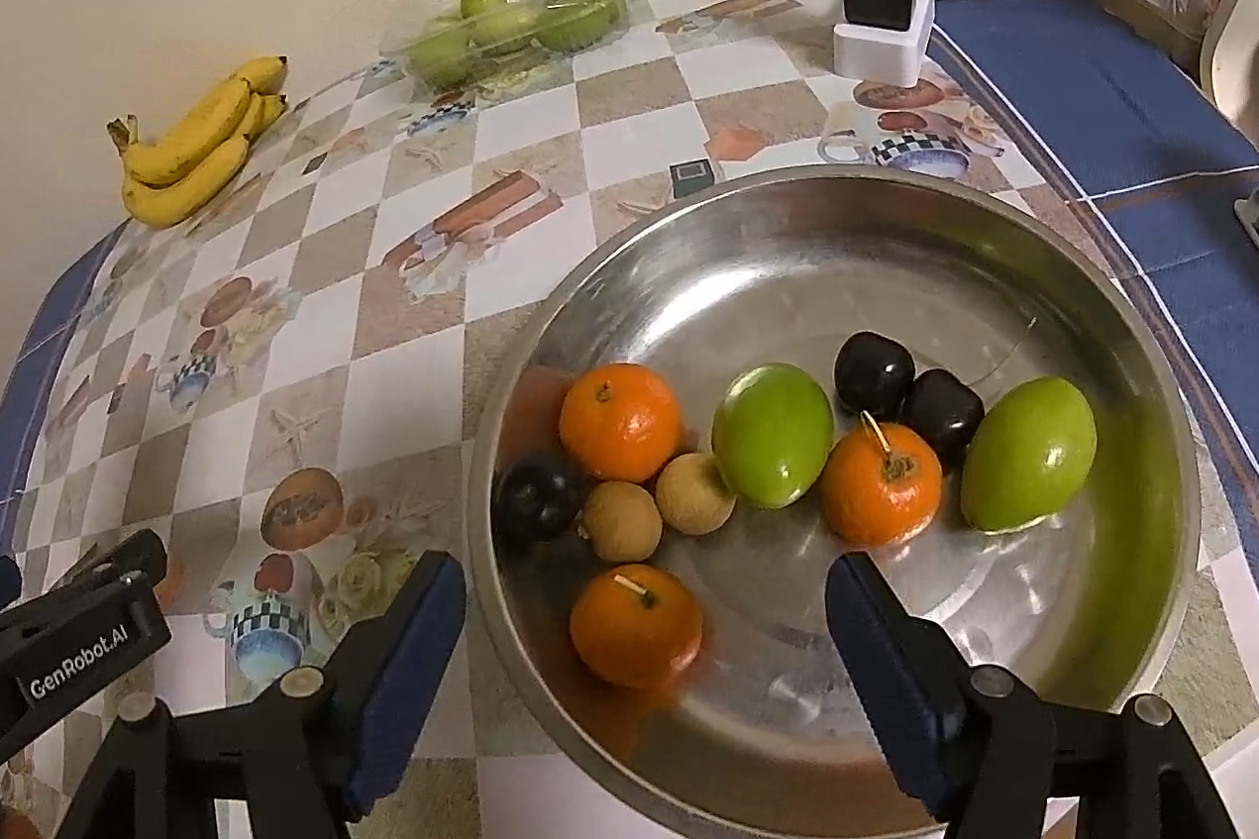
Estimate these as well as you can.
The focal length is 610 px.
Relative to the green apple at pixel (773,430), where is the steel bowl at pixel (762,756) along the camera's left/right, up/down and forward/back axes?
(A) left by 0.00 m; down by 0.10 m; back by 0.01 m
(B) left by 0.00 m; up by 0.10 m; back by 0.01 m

A

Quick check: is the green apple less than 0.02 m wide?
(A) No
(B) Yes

A

